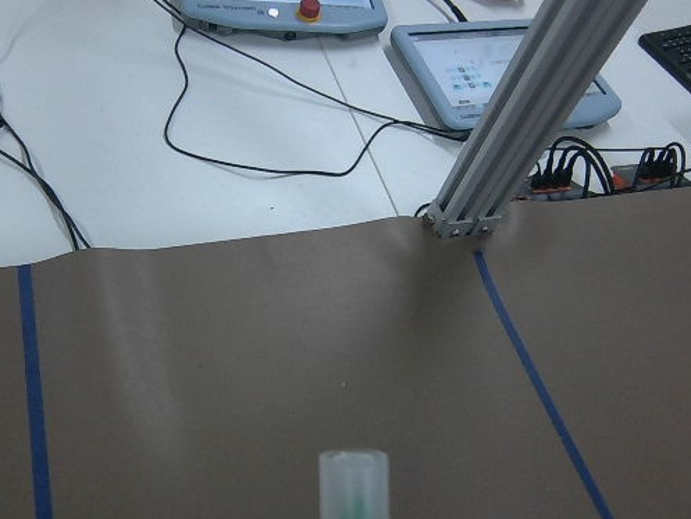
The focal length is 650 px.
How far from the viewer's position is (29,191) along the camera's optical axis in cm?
67.5

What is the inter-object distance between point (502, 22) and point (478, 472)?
0.761 metres

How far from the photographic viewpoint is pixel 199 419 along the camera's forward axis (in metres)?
0.469

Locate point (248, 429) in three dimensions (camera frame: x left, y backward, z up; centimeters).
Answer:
(7.3, -47.4, -12.7)

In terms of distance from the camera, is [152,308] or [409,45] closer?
[152,308]

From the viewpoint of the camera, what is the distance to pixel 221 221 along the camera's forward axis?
715 millimetres

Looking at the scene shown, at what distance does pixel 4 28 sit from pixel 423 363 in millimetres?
683

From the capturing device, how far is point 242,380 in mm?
496

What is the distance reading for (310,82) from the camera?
888 mm

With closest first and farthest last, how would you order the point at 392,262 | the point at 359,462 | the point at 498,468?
the point at 359,462
the point at 498,468
the point at 392,262

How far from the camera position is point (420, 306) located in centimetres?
57.9

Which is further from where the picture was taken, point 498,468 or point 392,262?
point 392,262

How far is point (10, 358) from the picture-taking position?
460 mm

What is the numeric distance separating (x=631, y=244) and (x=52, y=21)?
0.760 m

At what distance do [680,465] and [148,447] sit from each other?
1.428ft

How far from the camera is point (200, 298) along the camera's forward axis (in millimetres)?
528

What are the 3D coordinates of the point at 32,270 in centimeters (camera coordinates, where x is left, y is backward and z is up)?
(25.0, -50.4, -0.9)

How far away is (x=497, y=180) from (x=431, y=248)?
0.290 feet

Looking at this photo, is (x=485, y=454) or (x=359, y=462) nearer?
(x=359, y=462)

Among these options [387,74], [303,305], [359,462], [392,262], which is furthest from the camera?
[387,74]

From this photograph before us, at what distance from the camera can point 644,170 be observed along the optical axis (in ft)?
2.869

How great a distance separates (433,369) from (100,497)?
277 millimetres

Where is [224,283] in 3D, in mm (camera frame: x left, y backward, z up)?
(103, -543, -20)
